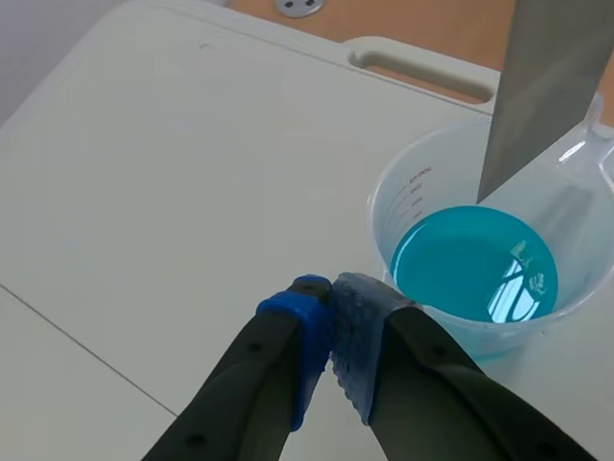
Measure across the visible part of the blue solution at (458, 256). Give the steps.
Actual size ≈ 7.9 cm
Edge pixels: (402, 238), (558, 290)
Size in the image = √((558 − 402)² + (290 − 238)²) = 164 px
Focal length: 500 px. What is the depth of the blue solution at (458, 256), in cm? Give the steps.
Depth = focal length × actual size ÷ size in the image = 500 × 7.9 ÷ 164 = 24.1 cm
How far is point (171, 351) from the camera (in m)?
0.280
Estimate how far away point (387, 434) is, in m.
0.105
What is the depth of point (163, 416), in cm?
26.6
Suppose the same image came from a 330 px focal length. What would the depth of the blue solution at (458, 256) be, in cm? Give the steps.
Depth = focal length × actual size ÷ size in the image = 330 × 7.9 ÷ 164 = 15.9 cm
